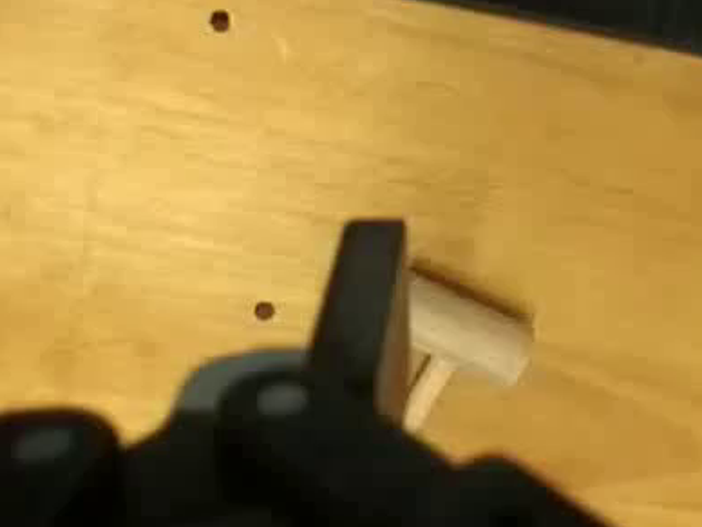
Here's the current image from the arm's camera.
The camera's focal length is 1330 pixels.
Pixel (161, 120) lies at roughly 57.0 centimeters from the camera.
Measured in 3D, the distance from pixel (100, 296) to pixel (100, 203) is 4.3 centimeters.
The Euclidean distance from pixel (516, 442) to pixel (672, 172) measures 14.7 centimeters.
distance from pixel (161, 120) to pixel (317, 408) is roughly 46.5 centimeters
